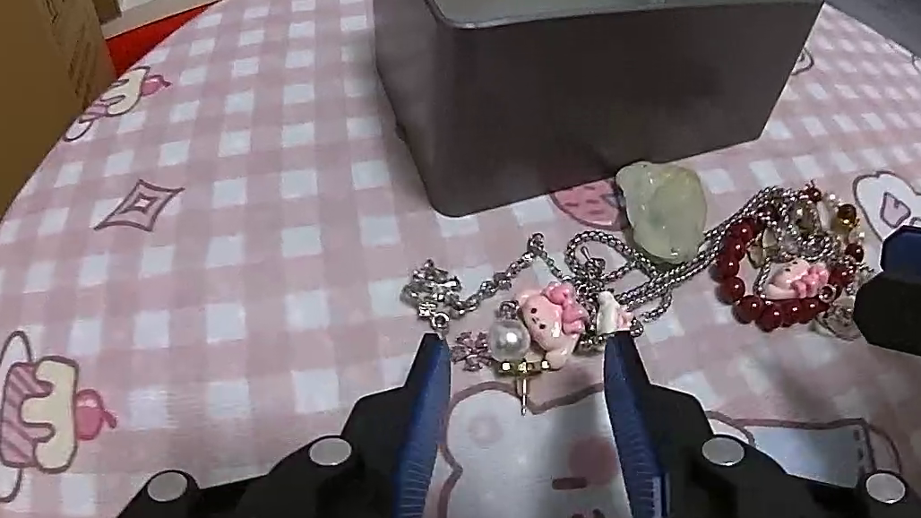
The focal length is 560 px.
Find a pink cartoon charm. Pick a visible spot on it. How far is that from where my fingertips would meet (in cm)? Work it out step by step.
Where the fingertips would meet: pixel (526, 353), depth ≈ 13.1 cm
Pink cartoon charm: pixel (550, 313), depth ≈ 14.2 cm
Forward = object depth − fingertip depth = 14.2 − 13.1 = 1.1 cm
Right of the fingertips ≈ 0.6 cm
Down from the fingertips ≈ -0.8 cm
Distance = √(forward² + right² + down²) = √(1.1² + 0.6² + (-0.8)²) = 1.5 cm
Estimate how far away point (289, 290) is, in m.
0.145
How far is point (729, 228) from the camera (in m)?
0.179
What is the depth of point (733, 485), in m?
0.068
